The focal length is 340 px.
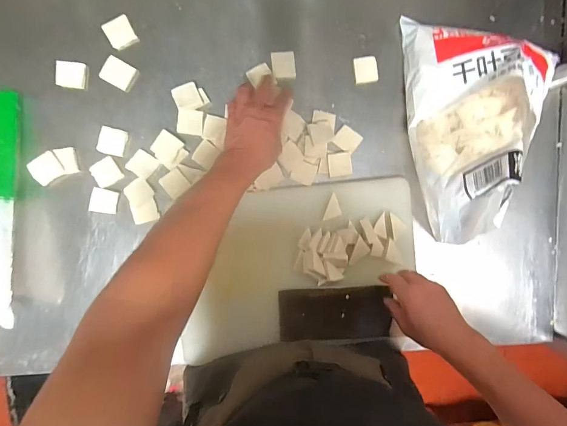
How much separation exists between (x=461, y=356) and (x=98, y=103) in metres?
0.701

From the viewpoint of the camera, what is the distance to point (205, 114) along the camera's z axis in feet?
2.045

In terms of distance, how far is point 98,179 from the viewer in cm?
63.2

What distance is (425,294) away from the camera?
489 mm

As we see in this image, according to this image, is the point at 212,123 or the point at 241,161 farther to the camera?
the point at 212,123

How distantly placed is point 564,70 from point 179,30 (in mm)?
696

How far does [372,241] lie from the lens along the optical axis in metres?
0.602

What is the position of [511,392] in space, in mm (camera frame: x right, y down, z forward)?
(288, 226, 411)

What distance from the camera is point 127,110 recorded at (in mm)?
628

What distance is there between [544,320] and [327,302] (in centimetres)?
45.3

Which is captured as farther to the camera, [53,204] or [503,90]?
[53,204]

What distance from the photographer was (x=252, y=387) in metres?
0.452

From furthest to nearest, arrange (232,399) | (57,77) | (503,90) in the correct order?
(57,77)
(503,90)
(232,399)

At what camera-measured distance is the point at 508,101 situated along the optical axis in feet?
1.826

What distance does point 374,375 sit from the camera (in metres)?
0.493

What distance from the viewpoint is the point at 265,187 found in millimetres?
618

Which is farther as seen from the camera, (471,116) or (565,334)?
(565,334)

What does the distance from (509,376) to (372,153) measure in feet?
1.322

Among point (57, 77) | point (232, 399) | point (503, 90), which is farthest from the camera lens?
point (57, 77)

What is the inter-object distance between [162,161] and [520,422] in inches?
25.57

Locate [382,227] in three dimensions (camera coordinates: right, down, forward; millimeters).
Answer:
(180, 27, 605)

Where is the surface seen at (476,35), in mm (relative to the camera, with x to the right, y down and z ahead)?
(322, -295, 548)

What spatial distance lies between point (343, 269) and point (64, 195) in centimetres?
51.1
